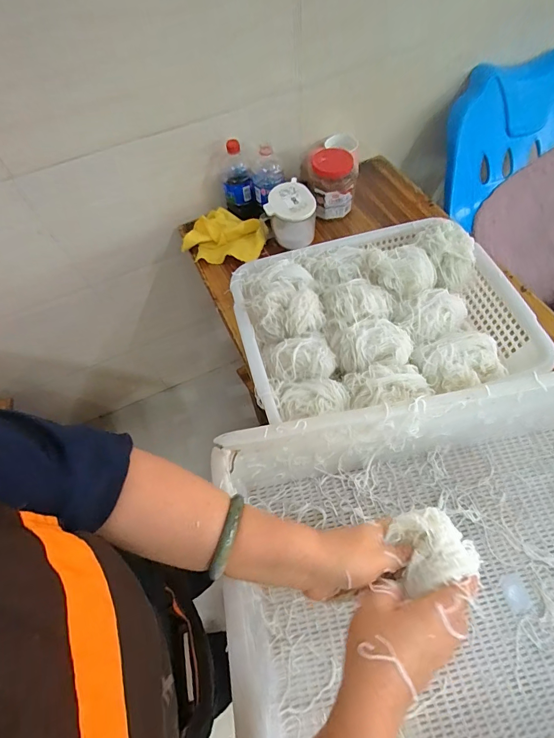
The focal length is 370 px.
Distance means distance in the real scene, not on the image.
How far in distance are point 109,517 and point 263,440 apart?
18.7 cm

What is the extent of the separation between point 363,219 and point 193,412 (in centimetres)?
95.3

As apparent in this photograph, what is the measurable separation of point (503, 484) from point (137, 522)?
1.710 feet

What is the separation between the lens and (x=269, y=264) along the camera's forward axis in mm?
635

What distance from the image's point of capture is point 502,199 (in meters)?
1.022

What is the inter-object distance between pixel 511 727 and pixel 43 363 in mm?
1277

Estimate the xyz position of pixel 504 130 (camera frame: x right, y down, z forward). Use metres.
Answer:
(0.582, -0.608, 0.942)

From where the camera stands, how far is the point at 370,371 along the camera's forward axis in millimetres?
526

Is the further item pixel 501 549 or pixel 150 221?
pixel 150 221

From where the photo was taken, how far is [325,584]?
326mm

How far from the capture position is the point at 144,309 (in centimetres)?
109.4

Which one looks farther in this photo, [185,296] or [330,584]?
[185,296]

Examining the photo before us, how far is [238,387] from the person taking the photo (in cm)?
147.8

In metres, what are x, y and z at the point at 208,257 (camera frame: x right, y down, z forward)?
(-0.153, -0.249, 0.827)

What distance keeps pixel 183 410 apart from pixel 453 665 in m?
1.195

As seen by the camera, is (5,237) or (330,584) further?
(5,237)

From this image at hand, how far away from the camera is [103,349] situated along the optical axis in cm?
117.3

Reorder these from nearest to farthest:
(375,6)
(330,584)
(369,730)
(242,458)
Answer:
(369,730) → (330,584) → (242,458) → (375,6)

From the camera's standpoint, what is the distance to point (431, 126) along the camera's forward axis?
0.943 metres

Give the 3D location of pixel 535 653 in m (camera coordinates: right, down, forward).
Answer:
(0.318, 0.350, 0.454)

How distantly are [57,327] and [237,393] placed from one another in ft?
2.199

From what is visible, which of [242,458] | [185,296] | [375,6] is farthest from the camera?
[185,296]

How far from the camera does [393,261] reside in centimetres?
61.7
